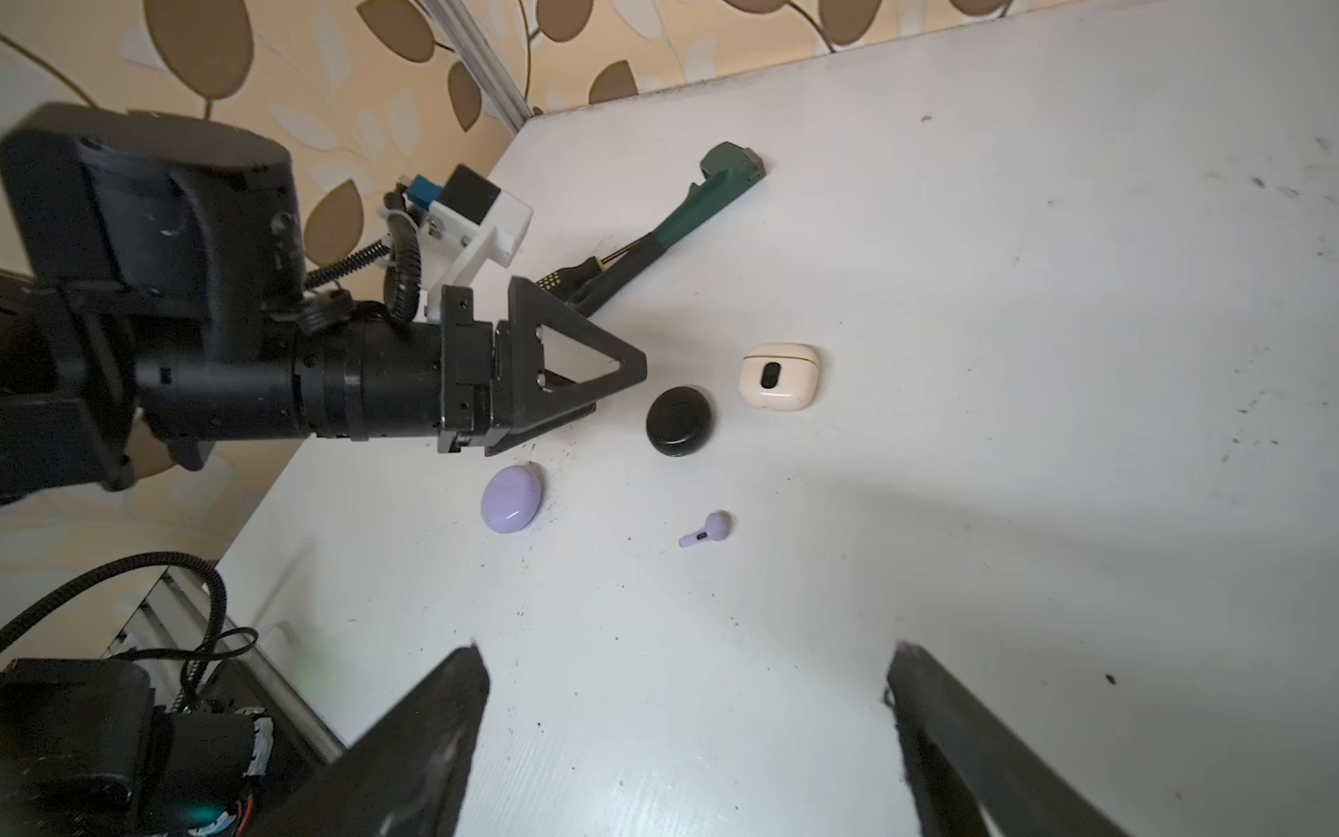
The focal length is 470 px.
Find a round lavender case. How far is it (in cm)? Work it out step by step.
Location: (513, 492)
Edge pixels: (488, 484), (535, 514)
Apparent size = sqrt((535 - 488)**2 + (514 - 484)**2) = 56 px
Physical size ~ 4.4 cm
Depth = focal length * physical size / apparent size = 470 * 4.4 / 56 = 36.9 cm
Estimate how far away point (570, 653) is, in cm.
29.7
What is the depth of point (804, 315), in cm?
35.2
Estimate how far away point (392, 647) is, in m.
0.355
